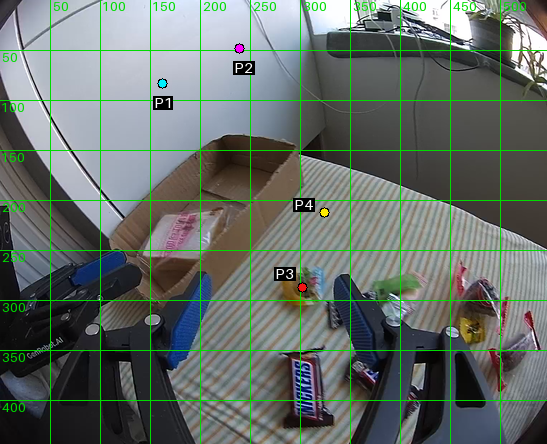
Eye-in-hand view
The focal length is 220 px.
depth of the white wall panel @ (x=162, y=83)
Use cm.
25.3 centimeters.
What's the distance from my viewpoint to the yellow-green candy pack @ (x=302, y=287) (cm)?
20.3 centimeters.
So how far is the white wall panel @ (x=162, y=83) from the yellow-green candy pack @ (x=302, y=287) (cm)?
33.7 centimeters.
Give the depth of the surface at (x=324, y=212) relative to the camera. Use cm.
27.6 centimeters.
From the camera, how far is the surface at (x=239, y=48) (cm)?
32.3 centimeters.
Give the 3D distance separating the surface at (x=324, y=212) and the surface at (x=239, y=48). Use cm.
35.0 centimeters.
